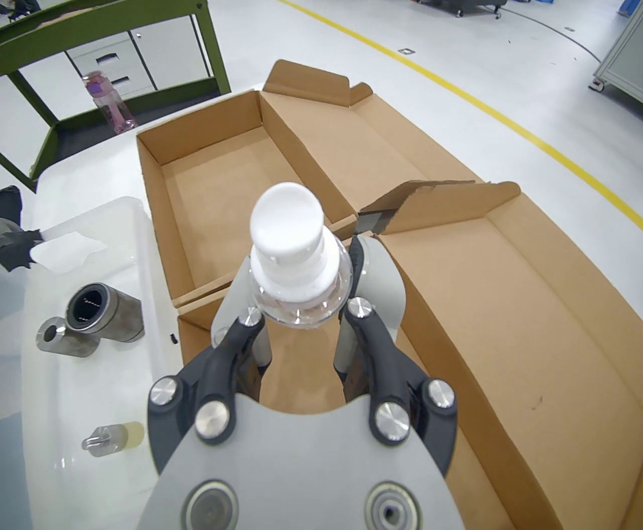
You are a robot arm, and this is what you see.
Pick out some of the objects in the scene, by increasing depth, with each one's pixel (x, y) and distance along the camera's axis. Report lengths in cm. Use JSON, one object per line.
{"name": "open cardboard box", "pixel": [542, 356], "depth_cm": 20.9}
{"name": "metal cylinder", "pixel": [54, 336], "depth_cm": 24.9}
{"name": "metal cylinder", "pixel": [97, 309], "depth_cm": 25.8}
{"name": "pink water bottle", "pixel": [105, 97], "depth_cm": 65.2}

